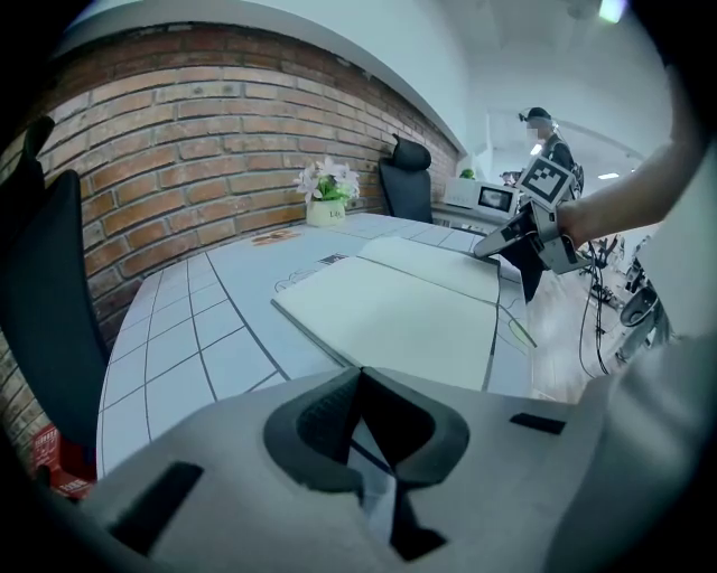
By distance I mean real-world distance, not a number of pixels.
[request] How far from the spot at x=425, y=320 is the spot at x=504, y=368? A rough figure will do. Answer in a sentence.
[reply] Measured point to point, the spot at x=504, y=368 and the spot at x=425, y=320 are 0.08m apart.
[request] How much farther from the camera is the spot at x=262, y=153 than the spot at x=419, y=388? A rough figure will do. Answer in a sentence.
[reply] The camera's distance to the spot at x=262, y=153 is greater than its distance to the spot at x=419, y=388 by 0.32m.
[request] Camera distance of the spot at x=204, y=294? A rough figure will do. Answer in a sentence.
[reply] Relative to the camera, the spot at x=204, y=294 sits at a depth of 0.19m.
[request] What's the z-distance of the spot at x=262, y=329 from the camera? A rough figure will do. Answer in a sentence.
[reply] From where the picture was taken, the spot at x=262, y=329 is about 0.15m away.
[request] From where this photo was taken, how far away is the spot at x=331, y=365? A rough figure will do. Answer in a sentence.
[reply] The camera depth at the spot at x=331, y=365 is 0.12m.
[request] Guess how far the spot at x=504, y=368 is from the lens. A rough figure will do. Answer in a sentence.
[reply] The depth of the spot at x=504, y=368 is 0.10m.
